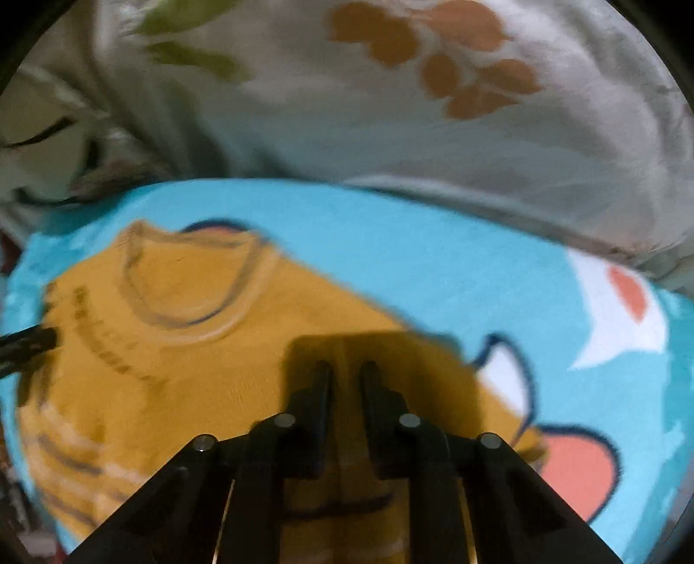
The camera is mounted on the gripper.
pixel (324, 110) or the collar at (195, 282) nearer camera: Pixel (324, 110)
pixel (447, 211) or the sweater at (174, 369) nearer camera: The sweater at (174, 369)
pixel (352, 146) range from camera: 12 centimeters
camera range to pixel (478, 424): 10 centimeters
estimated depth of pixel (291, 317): 13 centimeters
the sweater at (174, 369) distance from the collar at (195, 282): 5 centimeters
